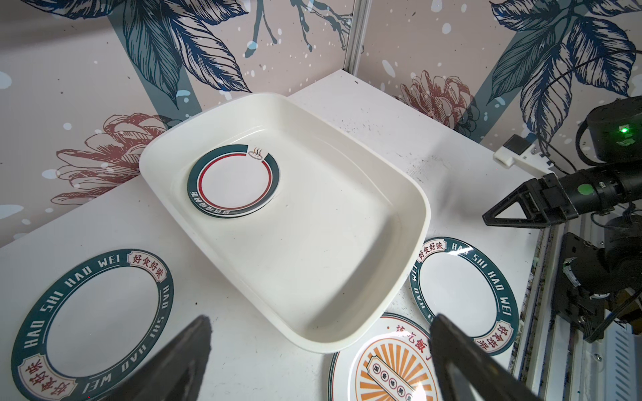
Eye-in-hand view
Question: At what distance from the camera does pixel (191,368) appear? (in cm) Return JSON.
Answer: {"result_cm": 8.0}

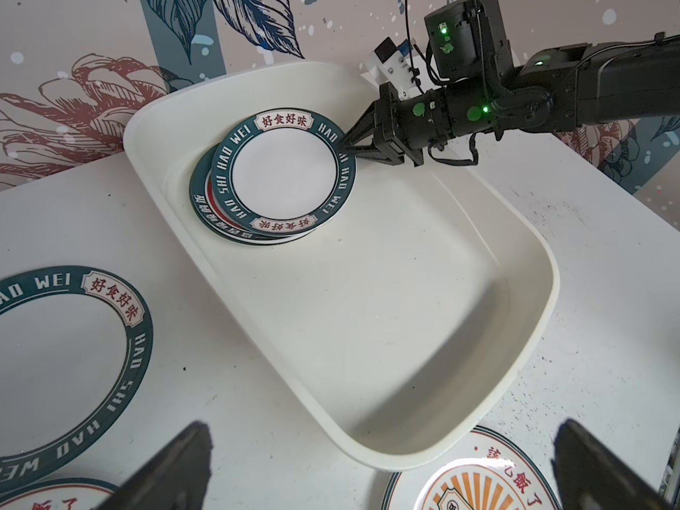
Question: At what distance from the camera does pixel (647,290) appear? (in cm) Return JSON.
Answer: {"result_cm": 49.2}

